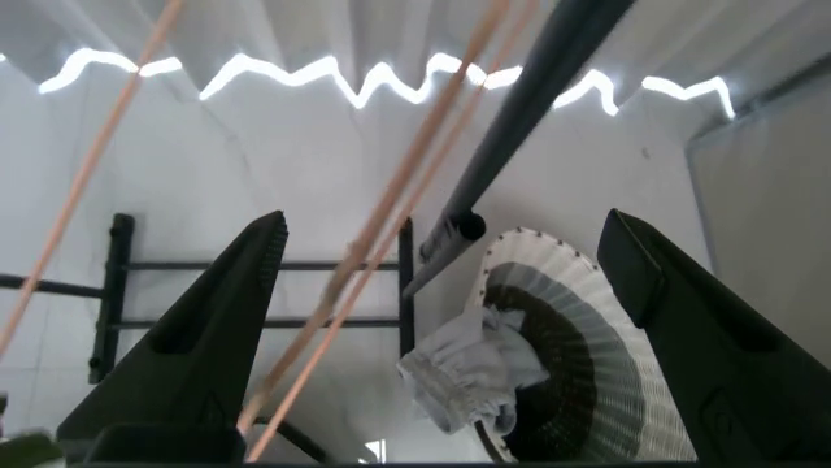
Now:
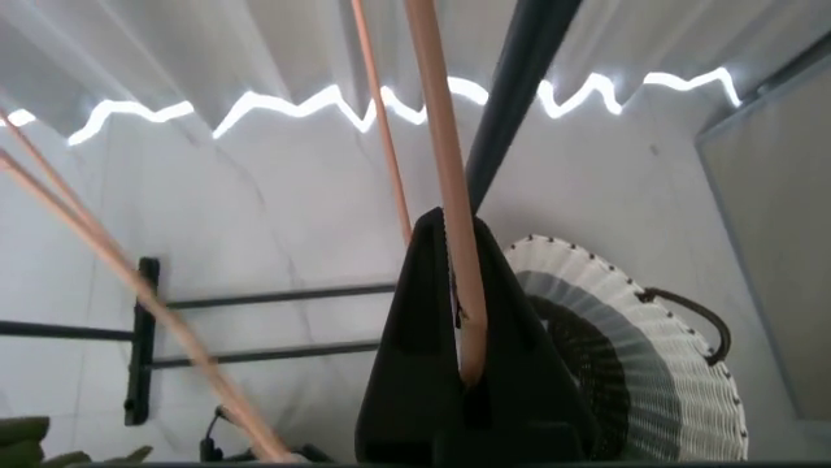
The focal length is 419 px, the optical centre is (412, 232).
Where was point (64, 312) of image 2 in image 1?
[30, 264]
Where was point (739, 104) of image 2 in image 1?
[733, 116]
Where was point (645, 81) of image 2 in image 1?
[644, 84]
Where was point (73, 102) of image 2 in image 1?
[49, 46]
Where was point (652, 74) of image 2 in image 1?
[650, 78]
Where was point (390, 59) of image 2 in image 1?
[393, 34]
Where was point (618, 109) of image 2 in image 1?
[614, 110]
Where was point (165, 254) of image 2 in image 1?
[141, 212]
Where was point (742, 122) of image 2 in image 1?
[733, 134]
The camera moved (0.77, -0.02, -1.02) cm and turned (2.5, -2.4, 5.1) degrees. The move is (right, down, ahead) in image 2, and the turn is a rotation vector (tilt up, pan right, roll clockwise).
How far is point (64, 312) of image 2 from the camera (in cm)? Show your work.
Same point in image 1: (30, 264)
Lens distortion: small
Without the rotation = (30, 264) rotated by (-2.5, 2.4, -5.1) degrees = (64, 313)
Disparity in y = 313 - 312 = 1 px, too small to triangulate
Depth by eye: about 106.6 cm
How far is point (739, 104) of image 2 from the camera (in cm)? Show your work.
Same point in image 1: (733, 116)
Lens distortion: small
Without the rotation = (733, 116) rotated by (-2.5, 2.4, -5.1) degrees = (746, 103)
Disparity in x = 746 - 739 = 7 px, too small to triangulate
Depth by eye: about 116.1 cm
